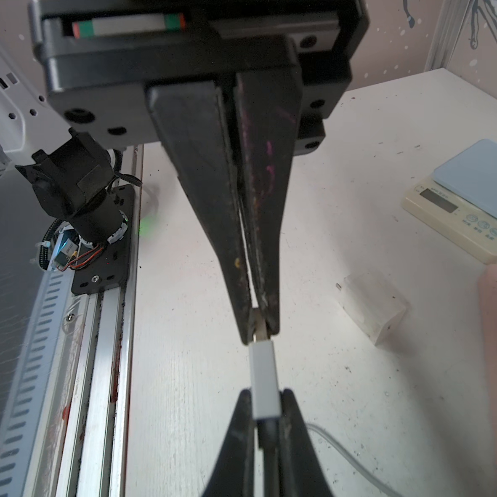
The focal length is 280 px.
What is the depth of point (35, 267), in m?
0.42
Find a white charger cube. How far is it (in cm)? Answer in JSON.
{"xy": [376, 306], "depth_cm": 27.0}
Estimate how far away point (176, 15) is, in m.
0.08
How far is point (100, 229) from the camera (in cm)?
39.9
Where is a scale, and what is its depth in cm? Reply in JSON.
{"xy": [490, 192], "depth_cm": 36.8}
